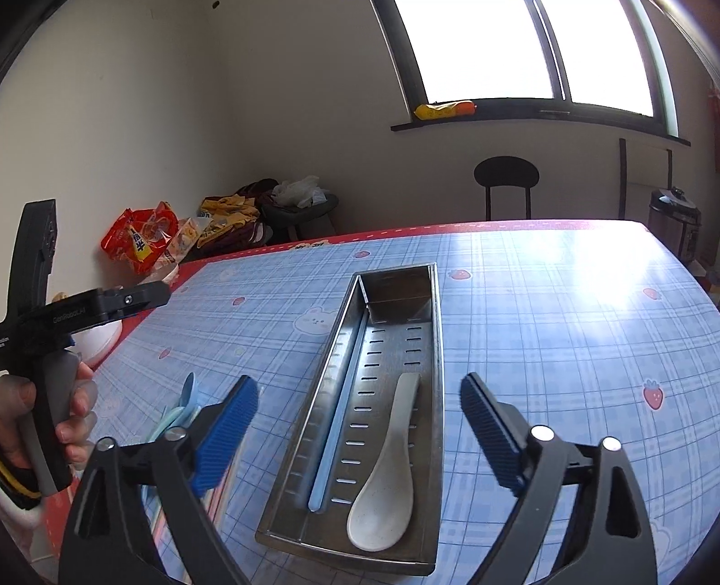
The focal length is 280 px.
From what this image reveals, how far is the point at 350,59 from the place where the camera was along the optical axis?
896 mm

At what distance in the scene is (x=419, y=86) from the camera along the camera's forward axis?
0.95m

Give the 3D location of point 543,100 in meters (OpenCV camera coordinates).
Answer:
(0.794, -0.839, 0.798)

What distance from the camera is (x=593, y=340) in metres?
0.19

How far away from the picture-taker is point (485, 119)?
87.3 centimetres

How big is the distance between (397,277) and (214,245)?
0.78 meters

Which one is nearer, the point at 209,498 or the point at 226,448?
the point at 226,448

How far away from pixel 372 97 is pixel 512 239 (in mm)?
968

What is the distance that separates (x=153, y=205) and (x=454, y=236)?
1.05 meters

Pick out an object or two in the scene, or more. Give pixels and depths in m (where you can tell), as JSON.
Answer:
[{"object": "pale blue chopstick", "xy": [334, 433], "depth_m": 0.198}, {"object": "white spoon", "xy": [385, 470], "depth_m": 0.152}, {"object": "metal tray", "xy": [431, 360]}]

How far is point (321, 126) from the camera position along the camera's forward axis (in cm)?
110.4

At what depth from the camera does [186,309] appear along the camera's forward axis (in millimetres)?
488

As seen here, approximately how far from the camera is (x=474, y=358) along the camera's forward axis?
0.23m

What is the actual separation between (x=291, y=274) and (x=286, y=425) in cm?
30.6

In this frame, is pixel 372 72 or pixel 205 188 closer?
pixel 372 72

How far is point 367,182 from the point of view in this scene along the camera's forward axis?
119.0cm

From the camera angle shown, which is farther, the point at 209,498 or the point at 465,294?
the point at 465,294

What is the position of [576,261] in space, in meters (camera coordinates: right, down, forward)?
(0.293, -0.044, 0.294)
